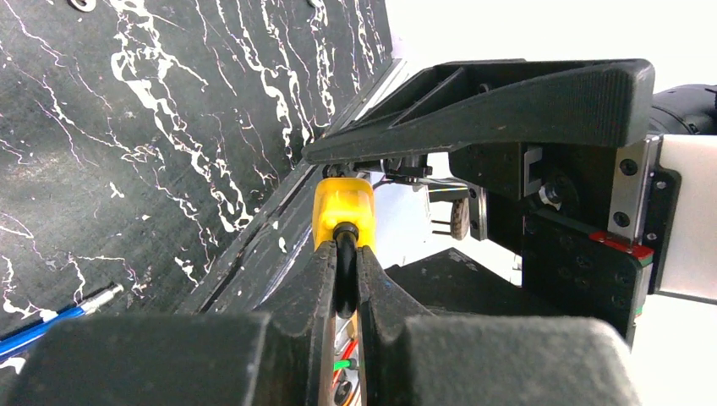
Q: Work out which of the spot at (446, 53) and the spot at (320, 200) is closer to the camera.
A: spot at (320, 200)
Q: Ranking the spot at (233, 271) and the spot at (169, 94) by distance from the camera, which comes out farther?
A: spot at (233, 271)
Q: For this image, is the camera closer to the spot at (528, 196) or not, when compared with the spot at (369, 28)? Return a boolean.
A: true
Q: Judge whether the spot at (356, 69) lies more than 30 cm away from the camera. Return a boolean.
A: true
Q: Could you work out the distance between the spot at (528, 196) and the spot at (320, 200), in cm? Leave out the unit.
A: 9.6
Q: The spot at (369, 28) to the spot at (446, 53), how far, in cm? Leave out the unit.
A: 19.3
